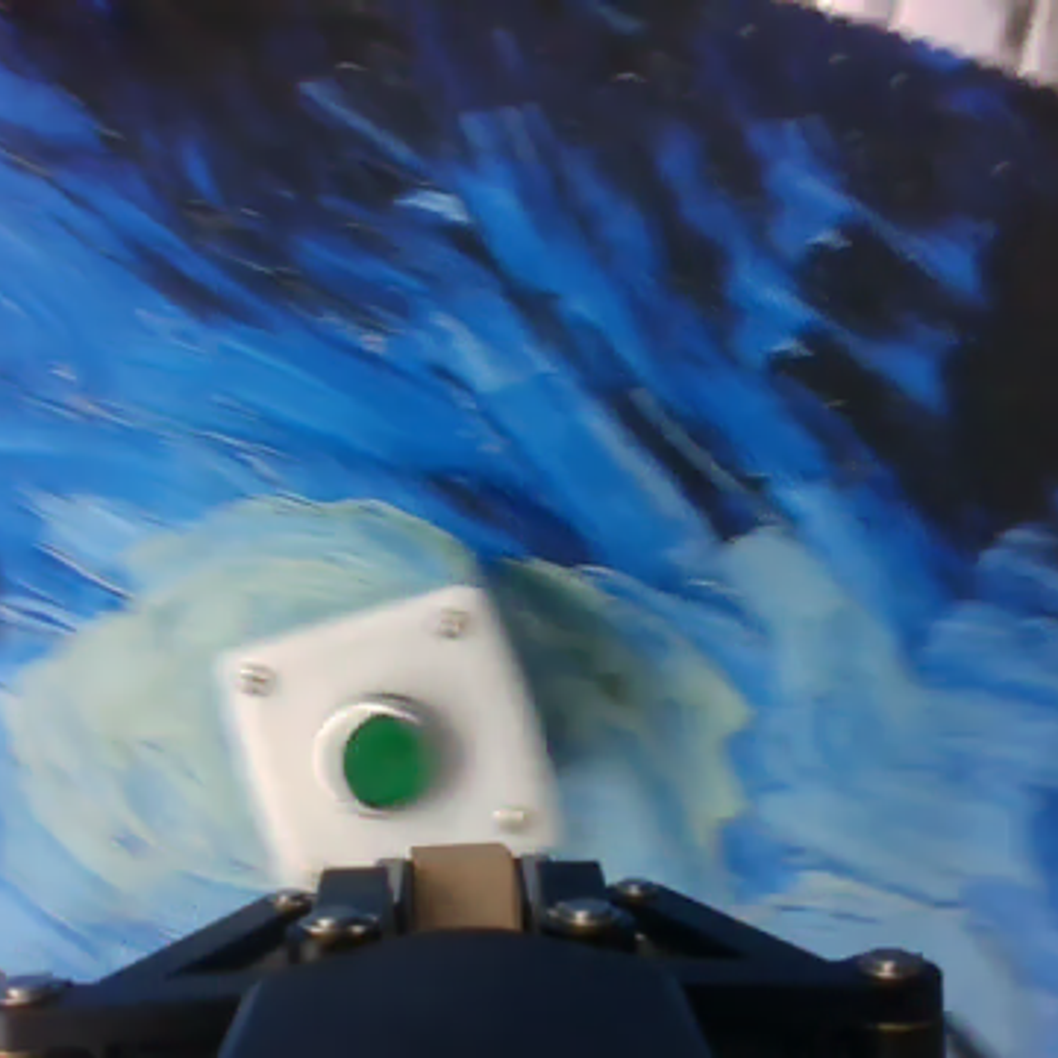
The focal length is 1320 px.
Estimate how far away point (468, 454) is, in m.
0.391
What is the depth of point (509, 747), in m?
0.323
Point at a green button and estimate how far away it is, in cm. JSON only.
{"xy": [383, 747], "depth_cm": 31.3}
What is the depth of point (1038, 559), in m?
0.384
